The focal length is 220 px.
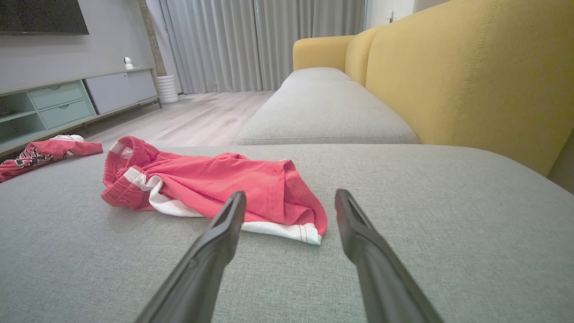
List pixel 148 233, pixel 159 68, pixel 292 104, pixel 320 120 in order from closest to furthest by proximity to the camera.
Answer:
1. pixel 148 233
2. pixel 320 120
3. pixel 292 104
4. pixel 159 68

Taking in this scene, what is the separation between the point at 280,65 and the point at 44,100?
2.83 meters

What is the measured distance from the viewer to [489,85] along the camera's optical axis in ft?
1.51

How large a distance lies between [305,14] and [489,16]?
336.1 cm

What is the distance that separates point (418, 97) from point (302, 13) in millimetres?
3235

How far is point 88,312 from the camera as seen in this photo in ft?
0.60

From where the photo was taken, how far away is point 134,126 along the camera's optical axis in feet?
7.06

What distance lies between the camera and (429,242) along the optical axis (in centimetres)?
21.8

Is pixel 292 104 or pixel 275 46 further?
pixel 275 46

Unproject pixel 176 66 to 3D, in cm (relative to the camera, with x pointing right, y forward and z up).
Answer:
(-183.6, 363.1, 187.9)

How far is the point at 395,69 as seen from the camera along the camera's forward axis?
2.914 feet

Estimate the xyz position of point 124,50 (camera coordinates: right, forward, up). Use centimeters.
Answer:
(-196.1, 258.1, 155.6)

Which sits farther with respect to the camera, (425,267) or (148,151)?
(148,151)

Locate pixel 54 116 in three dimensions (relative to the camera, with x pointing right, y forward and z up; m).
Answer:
(-1.847, 1.665, 0.497)

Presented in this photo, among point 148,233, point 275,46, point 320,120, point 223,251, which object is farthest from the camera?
point 275,46

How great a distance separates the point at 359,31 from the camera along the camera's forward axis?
3.12 meters

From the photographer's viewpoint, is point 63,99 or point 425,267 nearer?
point 425,267

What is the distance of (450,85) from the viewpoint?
1.710 feet

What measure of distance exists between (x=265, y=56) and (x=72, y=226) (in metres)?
3.73

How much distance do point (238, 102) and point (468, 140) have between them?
2703mm

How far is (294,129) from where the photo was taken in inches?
25.72

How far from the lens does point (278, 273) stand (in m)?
0.20

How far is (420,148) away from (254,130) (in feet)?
1.46
